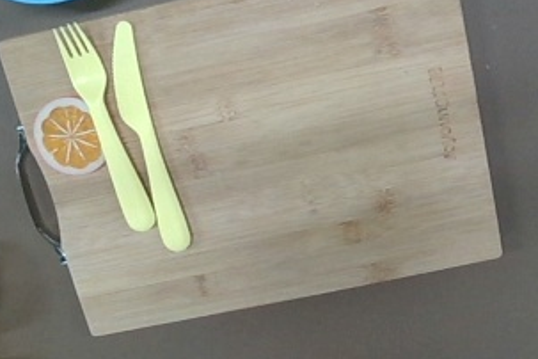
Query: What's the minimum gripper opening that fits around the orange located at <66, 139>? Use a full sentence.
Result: The orange located at <66, 139> is roughly 4.8 cm across.
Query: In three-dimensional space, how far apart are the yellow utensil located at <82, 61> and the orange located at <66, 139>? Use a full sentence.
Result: The vector from the yellow utensil located at <82, 61> to the orange located at <66, 139> has a length of 5.9 cm.
